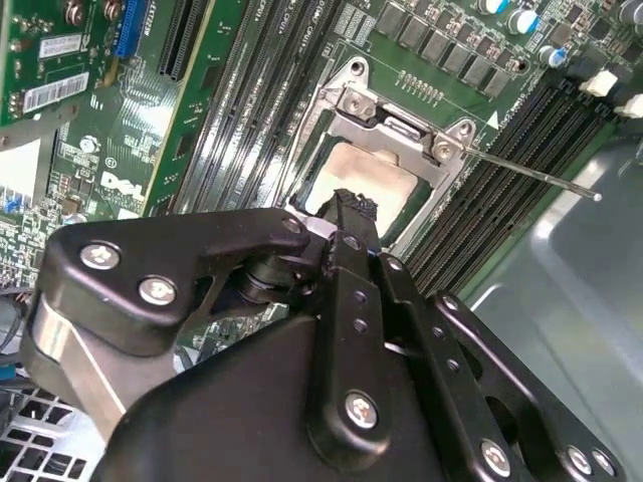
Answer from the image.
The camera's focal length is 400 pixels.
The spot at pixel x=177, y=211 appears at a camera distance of 0.20 meters.
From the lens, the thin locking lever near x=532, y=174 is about 0.19 meters away.
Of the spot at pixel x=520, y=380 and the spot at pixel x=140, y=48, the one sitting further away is the spot at pixel x=140, y=48.
